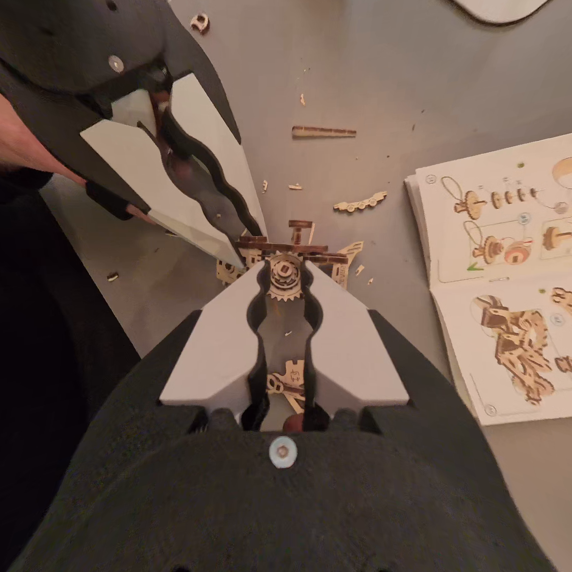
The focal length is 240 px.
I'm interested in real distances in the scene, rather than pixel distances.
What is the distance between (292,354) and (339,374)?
0.396ft

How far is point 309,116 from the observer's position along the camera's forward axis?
0.206m

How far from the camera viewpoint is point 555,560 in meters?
0.149

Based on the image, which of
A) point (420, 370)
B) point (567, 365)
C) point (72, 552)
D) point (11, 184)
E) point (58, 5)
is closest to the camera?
point (72, 552)

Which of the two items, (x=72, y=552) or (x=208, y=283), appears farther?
(x=208, y=283)

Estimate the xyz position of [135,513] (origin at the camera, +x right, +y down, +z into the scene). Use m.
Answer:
(-0.026, 0.039, 0.041)

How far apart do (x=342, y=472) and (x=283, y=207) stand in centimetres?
18.5

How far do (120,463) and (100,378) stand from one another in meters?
0.208

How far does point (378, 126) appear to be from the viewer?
19.5cm

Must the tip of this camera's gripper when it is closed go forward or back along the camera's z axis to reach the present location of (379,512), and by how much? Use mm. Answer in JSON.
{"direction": "back", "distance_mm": 111}

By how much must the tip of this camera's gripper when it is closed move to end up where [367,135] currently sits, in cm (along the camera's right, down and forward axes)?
(6.6, -10.8, 4.4)

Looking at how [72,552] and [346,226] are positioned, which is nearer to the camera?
[72,552]

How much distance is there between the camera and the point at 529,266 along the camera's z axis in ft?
0.540

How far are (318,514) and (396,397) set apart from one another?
0.112ft

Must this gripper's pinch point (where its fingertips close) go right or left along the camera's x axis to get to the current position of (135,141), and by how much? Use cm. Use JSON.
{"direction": "left", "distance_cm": 7.5}

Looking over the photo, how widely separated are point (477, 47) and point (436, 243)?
16.7cm

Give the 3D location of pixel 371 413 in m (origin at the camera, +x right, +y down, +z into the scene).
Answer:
(0.022, 0.032, 0.061)

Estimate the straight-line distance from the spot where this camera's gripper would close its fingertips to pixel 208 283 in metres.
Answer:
0.084

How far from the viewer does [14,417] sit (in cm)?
16.1

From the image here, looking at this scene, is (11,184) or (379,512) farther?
(11,184)

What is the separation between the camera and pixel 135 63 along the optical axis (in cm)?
11.2

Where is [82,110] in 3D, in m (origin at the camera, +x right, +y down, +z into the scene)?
(-0.090, -0.078, 0.107)

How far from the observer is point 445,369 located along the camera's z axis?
0.556 feet

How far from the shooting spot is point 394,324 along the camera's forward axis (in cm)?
17.8

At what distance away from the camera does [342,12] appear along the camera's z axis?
0.690ft

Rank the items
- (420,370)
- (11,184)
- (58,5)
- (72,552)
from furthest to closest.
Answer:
(11,184), (58,5), (420,370), (72,552)

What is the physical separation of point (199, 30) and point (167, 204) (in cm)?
22.6
